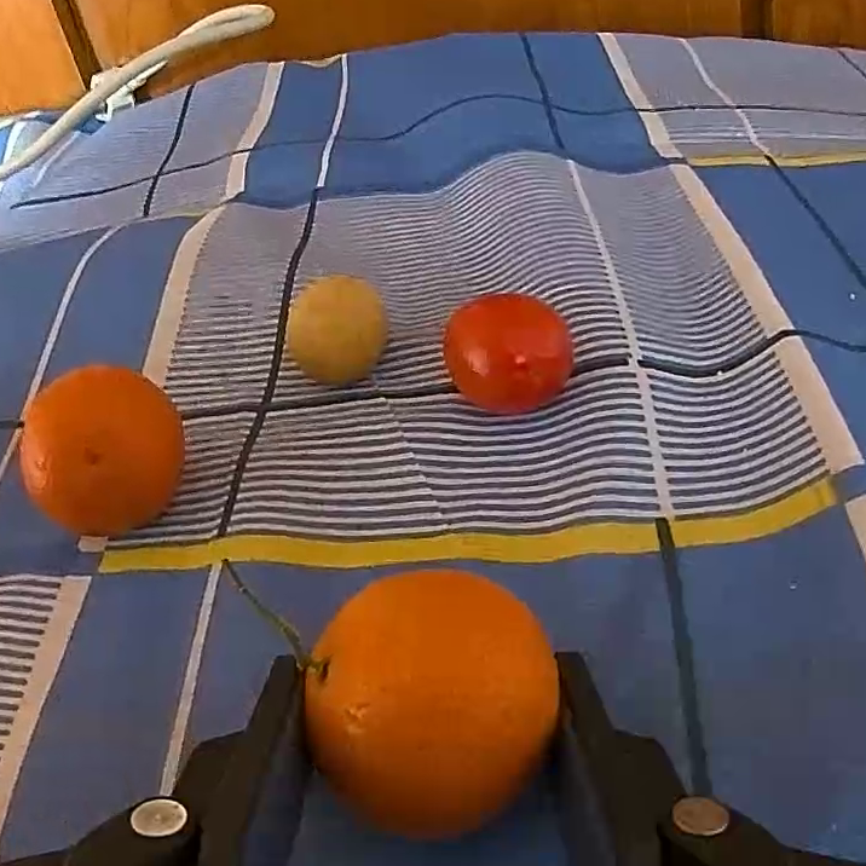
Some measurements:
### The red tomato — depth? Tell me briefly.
15.9 centimeters.

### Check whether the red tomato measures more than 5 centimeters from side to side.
No.

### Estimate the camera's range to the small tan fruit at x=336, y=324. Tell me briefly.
Looks like 17.9 centimeters.

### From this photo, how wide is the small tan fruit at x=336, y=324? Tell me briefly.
The small tan fruit at x=336, y=324: about 2.6 centimeters.

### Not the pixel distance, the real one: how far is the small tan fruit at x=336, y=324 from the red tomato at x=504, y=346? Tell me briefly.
Around 4.4 centimeters, point to point.

